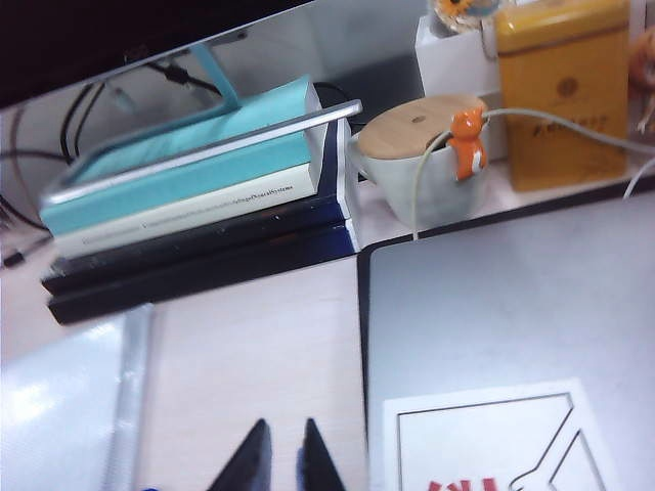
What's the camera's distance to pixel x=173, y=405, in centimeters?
Approx. 30.9 centimeters
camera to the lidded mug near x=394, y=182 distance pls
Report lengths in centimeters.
Approx. 36.0 centimeters
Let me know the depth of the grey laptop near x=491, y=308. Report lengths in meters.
Approx. 0.270 meters
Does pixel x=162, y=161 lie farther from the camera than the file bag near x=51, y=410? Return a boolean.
True
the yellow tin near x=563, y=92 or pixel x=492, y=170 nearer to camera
The yellow tin near x=563, y=92
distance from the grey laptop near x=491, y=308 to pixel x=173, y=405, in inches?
Approx. 8.4 inches
